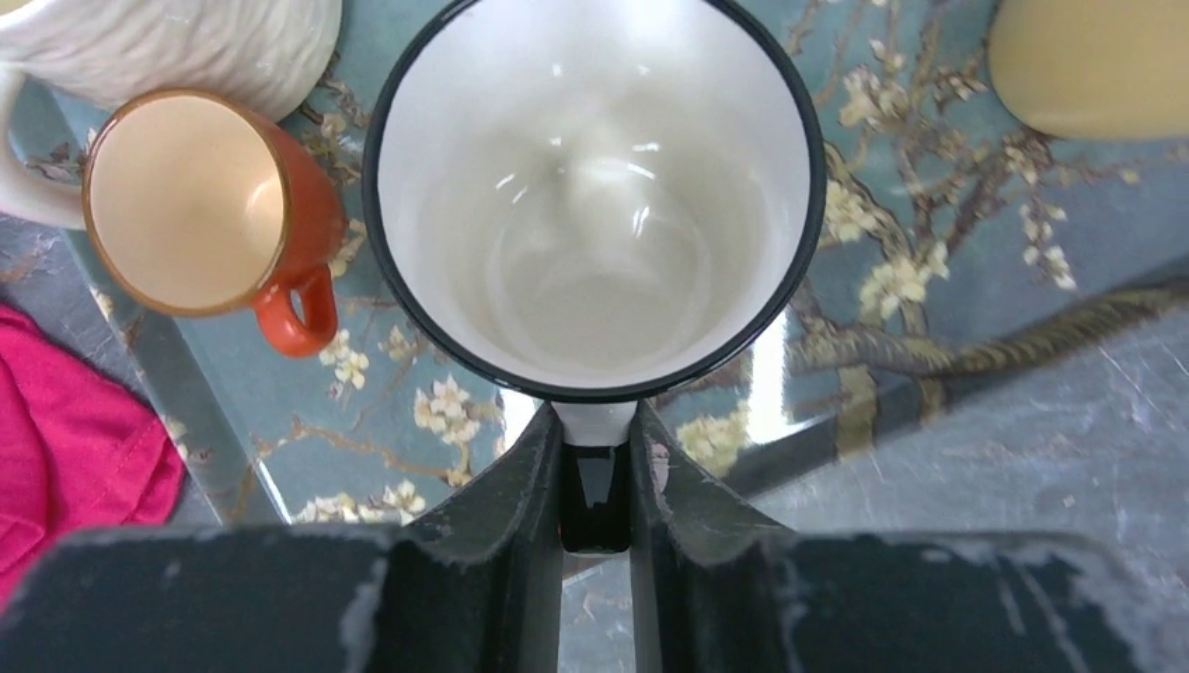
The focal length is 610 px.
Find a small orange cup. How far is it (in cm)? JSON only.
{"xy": [212, 206], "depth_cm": 20.3}
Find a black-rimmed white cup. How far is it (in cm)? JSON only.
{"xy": [596, 167], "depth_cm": 14.9}
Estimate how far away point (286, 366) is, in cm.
23.2
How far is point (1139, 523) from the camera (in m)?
0.220
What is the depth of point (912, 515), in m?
0.226
